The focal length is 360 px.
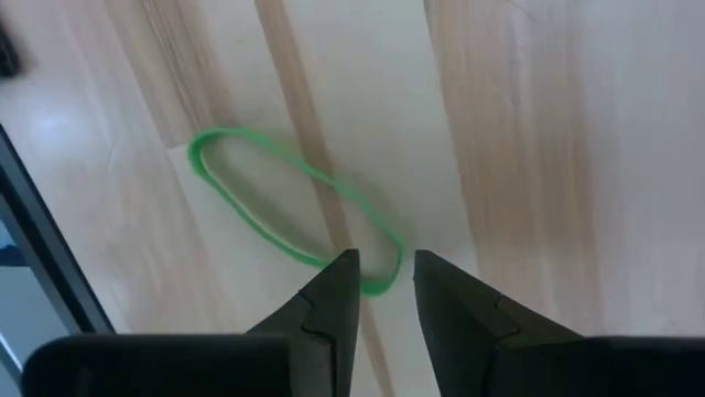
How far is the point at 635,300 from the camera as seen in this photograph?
11.3 centimetres

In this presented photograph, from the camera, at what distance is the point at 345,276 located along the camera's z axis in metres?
0.085

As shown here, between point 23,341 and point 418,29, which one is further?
point 23,341

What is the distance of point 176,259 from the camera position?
5.13 inches

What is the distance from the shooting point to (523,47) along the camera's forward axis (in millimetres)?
95

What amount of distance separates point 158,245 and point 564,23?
0.476 ft

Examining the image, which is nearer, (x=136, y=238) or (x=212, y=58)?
(x=212, y=58)

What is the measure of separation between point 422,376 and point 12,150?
167 mm

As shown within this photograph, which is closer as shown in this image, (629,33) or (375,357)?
(629,33)

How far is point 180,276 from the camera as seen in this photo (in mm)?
133

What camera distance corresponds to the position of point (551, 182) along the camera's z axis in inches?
4.14

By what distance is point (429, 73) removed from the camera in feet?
0.328

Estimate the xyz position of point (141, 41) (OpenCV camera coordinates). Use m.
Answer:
(-0.064, -0.048, 0.107)

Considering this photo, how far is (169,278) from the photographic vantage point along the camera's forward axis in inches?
5.26

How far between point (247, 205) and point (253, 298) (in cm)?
3.6

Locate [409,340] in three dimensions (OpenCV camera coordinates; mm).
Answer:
(20, 50, 129)

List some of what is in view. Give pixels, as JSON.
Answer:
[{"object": "green band", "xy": [289, 204]}]

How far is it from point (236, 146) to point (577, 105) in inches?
3.96
